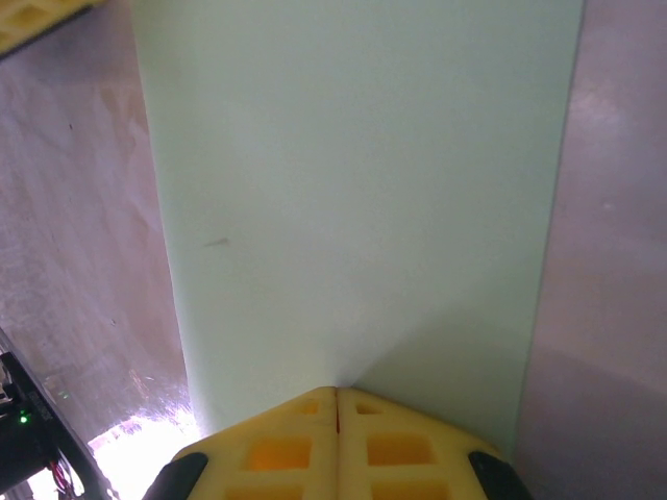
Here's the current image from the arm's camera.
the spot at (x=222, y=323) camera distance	12 centimeters.
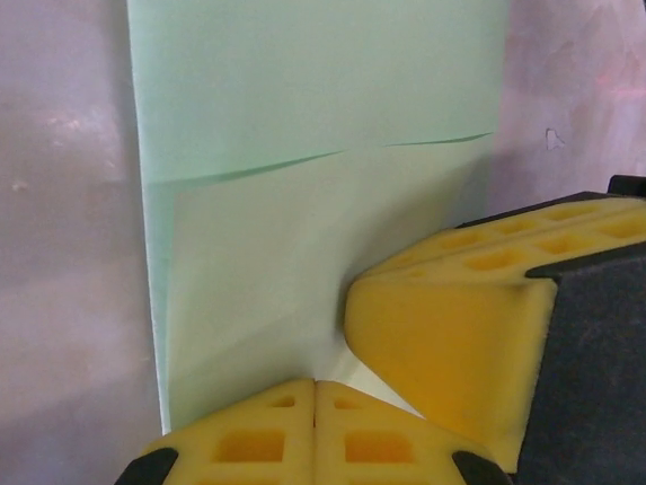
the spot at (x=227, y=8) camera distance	7 centimeters.
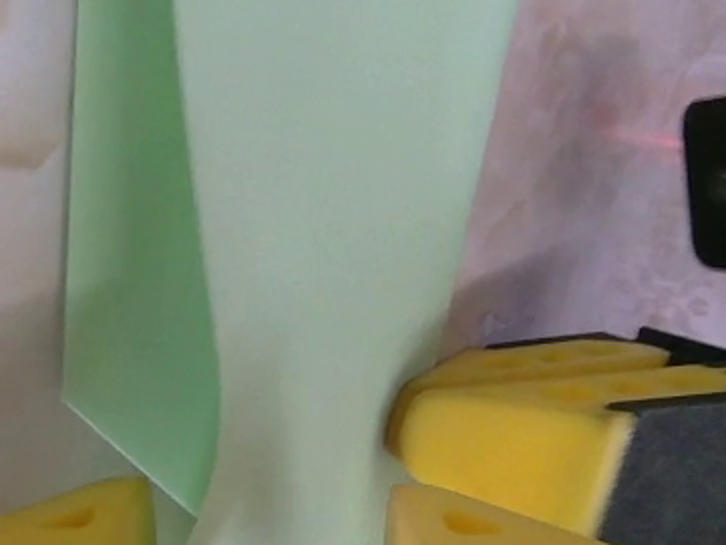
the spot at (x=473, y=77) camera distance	15 centimeters.
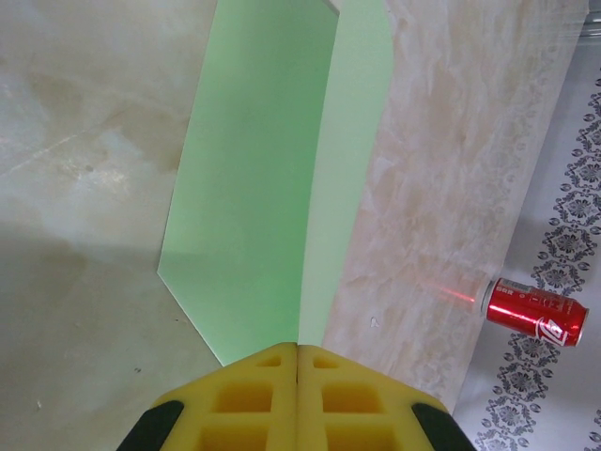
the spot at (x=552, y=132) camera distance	63 centimeters.
